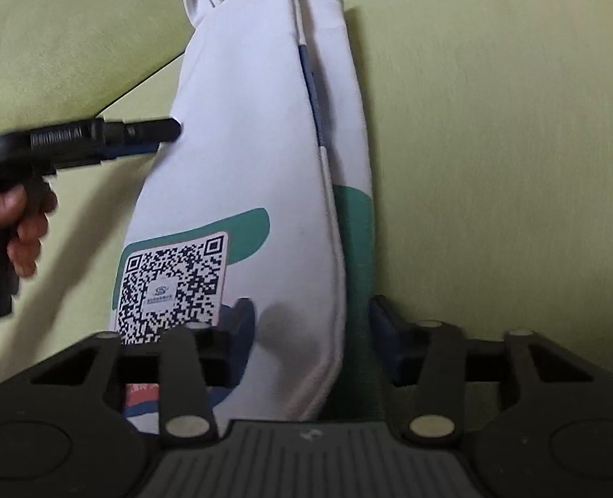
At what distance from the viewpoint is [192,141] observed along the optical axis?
0.784ft

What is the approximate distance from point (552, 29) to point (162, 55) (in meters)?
0.548

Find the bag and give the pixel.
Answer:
[242,160]

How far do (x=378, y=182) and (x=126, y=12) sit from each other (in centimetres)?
53.1

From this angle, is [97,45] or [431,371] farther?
[97,45]

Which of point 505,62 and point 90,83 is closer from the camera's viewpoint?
point 505,62

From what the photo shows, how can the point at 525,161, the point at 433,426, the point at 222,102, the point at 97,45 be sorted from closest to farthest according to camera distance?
the point at 433,426
the point at 525,161
the point at 222,102
the point at 97,45

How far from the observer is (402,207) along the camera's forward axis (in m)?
0.187

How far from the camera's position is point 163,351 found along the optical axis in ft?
0.276

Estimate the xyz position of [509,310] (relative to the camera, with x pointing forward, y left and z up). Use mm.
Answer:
(137, -73, -23)

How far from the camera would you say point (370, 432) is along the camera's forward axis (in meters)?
0.060

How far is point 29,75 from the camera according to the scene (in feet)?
1.821

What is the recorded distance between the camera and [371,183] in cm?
20.6

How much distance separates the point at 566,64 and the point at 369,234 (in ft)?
0.484

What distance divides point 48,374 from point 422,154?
0.184 metres

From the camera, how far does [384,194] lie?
19.8 cm

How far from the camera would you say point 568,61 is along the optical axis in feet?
0.588

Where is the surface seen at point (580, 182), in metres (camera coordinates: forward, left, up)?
(0.144, -0.113, 0.026)
